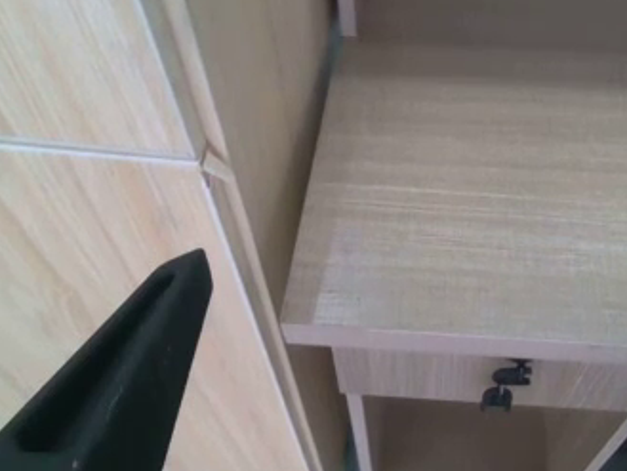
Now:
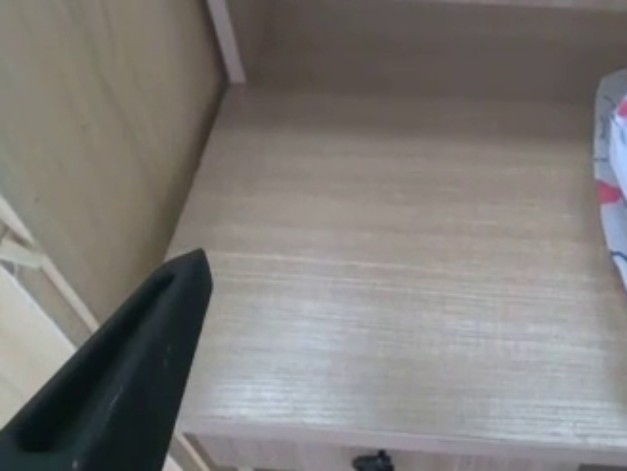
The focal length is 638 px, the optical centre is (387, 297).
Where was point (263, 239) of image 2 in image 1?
[397, 174]
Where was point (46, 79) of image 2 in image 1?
[242, 6]
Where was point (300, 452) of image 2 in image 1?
[432, 373]
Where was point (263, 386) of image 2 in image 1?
[418, 300]
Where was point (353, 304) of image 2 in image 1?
[489, 229]
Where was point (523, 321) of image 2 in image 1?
out of view
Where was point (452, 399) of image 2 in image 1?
[593, 310]
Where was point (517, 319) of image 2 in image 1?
out of view
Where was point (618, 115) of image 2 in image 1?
out of view
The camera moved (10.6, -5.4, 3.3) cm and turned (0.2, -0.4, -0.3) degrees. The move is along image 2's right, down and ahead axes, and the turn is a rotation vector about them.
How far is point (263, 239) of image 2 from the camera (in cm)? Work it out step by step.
Same point in image 1: (397, 174)
Lens distortion: small
With the camera's turn undone = (397, 174) rotated by (-0.2, 0.4, 0.3) degrees = (402, 176)
Parallax in x = 402 - 263 = 139 px
Pixels from centre = 402 - 387 = 15 px
Depth = (focal length × move right - pixels from centre × move ahead) / parallax = (638 × 10.6 - 15 × 3.3) / 139 = (6762.8 - 49.5) / 139 = 6713.3 / 139 = 48.3 cm
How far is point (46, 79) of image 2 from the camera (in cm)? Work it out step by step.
Same point in image 1: (242, 6)
Lens distortion: small
With the camera's turn undone = (242, 6) rotated by (-0.2, 0.4, 0.3) degrees = (248, 8)
Parallax in x = 248 - 46 = 202 px
Pixels from centre = 248 - 387 = -139 px
Depth = (focal length × move right - pixels from centre × move ahead) / parallax = (638 × 10.6 - (-139) × 3.3) / 202 = (6762.8 - (-458.7)) / 202 = 7221.5 / 202 = 35.8 cm
